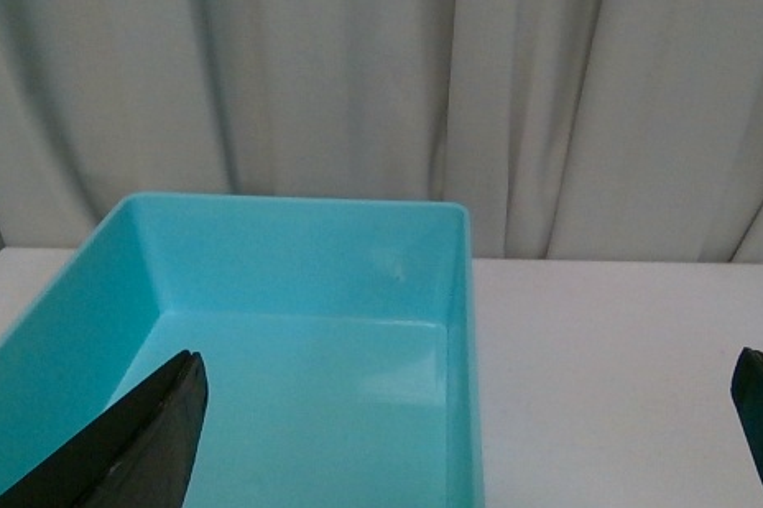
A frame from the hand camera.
(1) To grab the turquoise bin near (326, 316), do I steer left or right?
Solution: left
(2) Going 0.15 metres along the direction the fingers point: short of the turquoise bin near (326, 316) still? Yes or no?
Solution: yes
